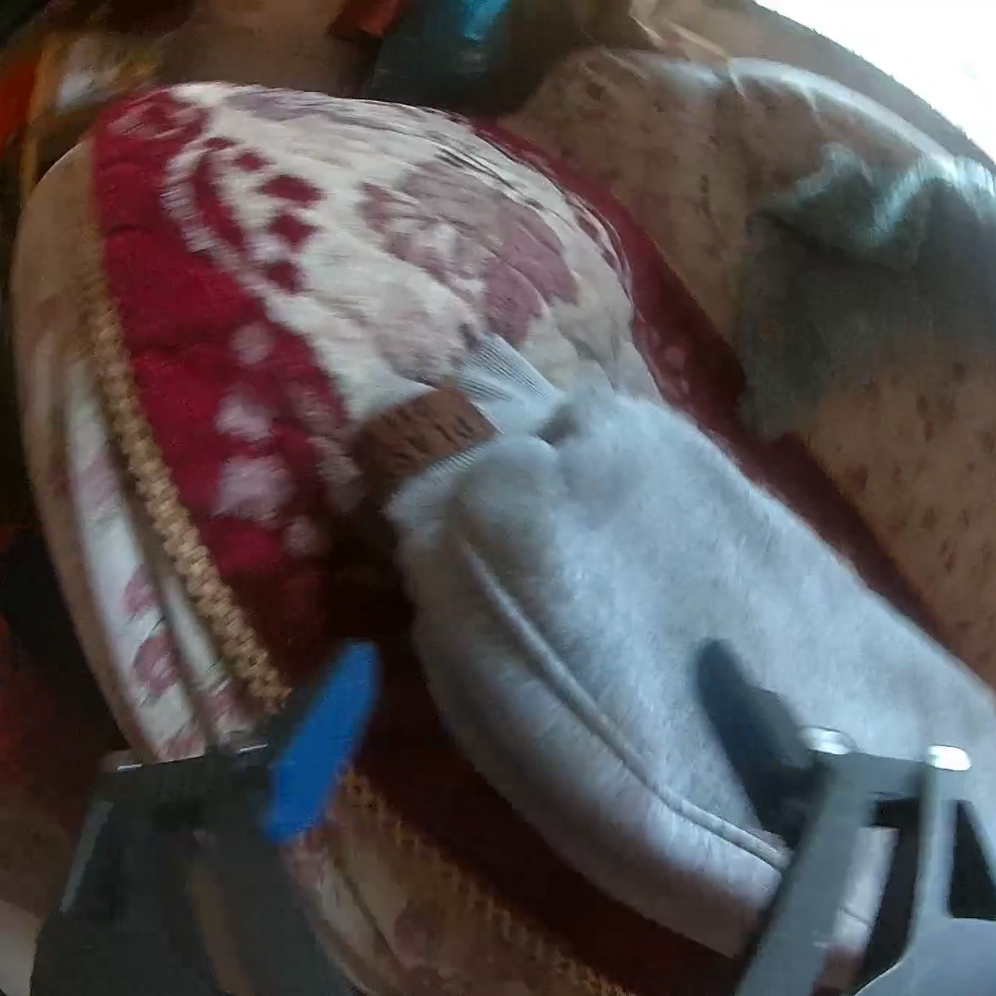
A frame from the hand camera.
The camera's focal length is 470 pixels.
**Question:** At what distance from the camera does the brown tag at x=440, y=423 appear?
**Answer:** Its depth is about 0.15 metres.

